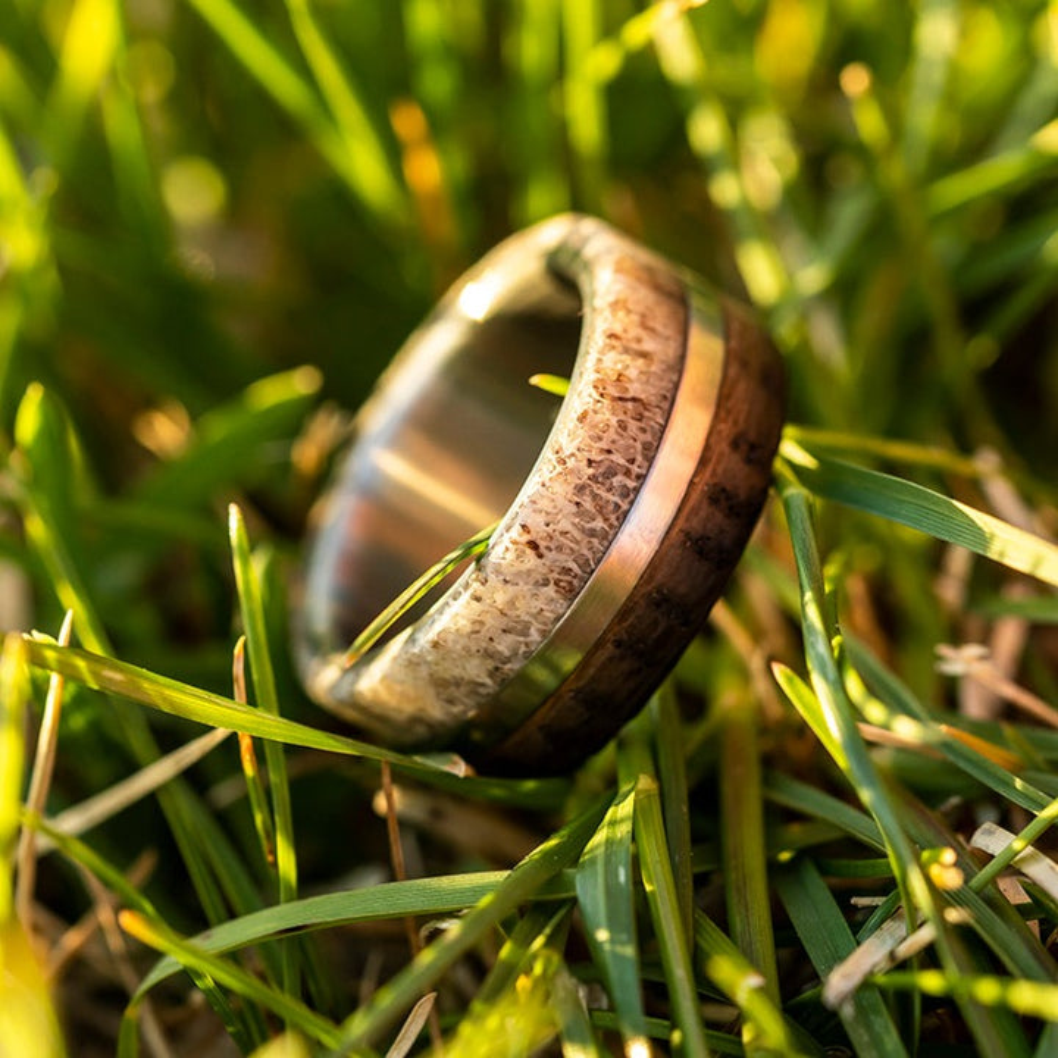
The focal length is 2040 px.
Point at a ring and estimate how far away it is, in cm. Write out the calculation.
Pixel: (551, 497)
Edge pixels: (401, 748), (675, 268)
Apparent size = √((675 - 401)² + (748 - 268)²) = 553 px
True size ≈ 2.3 cm
Depth = focal length × true size / apparent size = 2040 × 2.3 / 553 = 8.5 cm
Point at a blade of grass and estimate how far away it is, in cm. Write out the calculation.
Pixel: (121, 717)
Edge pixels: (19, 409), (222, 916)
Apparent size = √((222 - 19)² + (916 - 409)²) = 546 px
True size ≈ 2.4 cm
Depth = focal length × true size / apparent size = 2040 × 2.4 / 546 = 9.0 cm
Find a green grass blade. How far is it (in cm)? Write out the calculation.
Pixel: (268, 707)
Edge pixels: (232, 504), (299, 989)
Apparent size = √((299 - 232)² + (989 - 504)²) = 490 px
True size ≈ 1.9 cm
Depth = focal length × true size / apparent size = 2040 × 1.9 / 490 = 7.9 cm
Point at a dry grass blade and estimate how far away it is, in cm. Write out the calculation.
Pixel: (38, 786)
Edge pixels: (24, 927), (68, 610)
Apparent size = √((68 - 24)² + (927 - 610)²) = 320 px
True size ≈ 1.3 cm
Depth = focal length × true size / apparent size = 2040 × 1.3 / 320 = 8.3 cm
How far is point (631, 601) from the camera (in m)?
0.08
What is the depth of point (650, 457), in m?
0.08
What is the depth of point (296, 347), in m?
0.12
